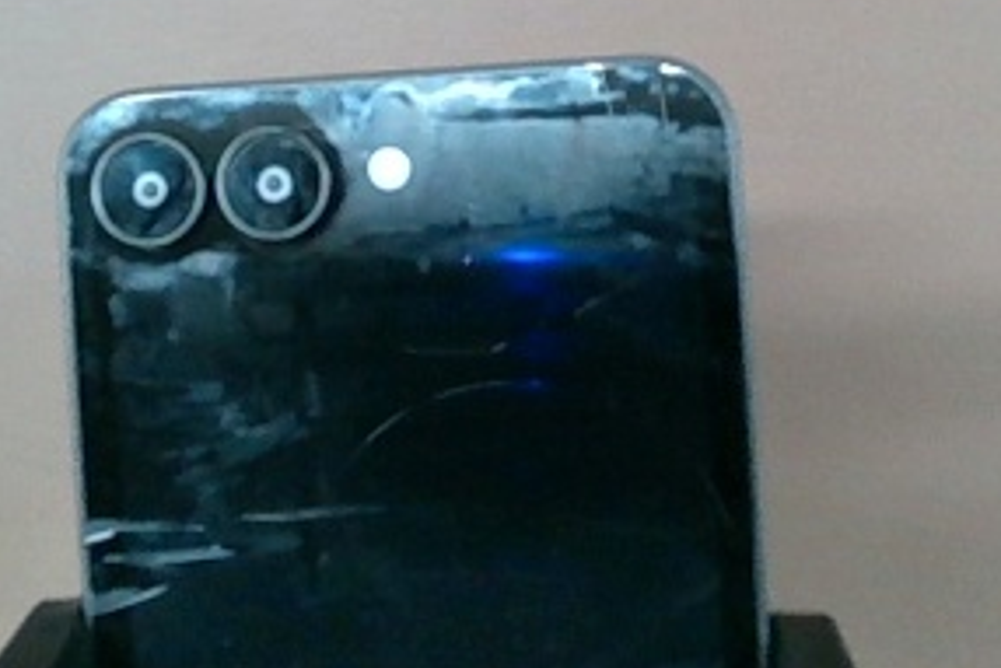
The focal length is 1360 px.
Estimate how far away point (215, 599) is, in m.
0.154
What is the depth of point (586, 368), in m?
0.155
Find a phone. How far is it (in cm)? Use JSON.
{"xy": [414, 456], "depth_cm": 15.5}
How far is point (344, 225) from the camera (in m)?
0.157
